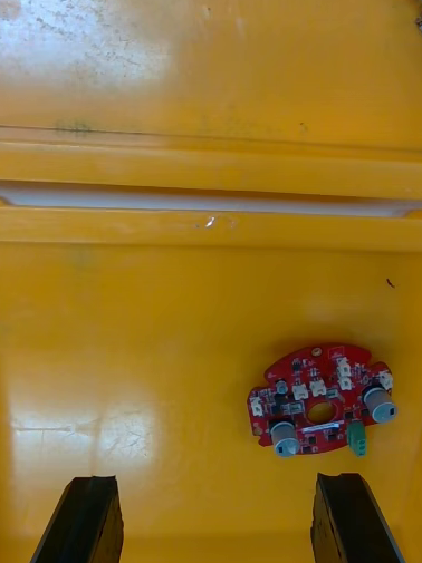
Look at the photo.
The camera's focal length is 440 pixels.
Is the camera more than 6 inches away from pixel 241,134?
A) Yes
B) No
A) Yes
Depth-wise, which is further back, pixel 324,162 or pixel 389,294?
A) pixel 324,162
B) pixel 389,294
B) pixel 389,294
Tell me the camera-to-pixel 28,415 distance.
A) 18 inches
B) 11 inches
B) 11 inches
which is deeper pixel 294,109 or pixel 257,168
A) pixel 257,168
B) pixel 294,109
B) pixel 294,109
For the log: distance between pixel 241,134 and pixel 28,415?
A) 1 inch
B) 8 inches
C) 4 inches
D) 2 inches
B) 8 inches
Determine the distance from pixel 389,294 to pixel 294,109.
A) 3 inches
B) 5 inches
B) 5 inches
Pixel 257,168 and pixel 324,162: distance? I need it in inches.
1 inch
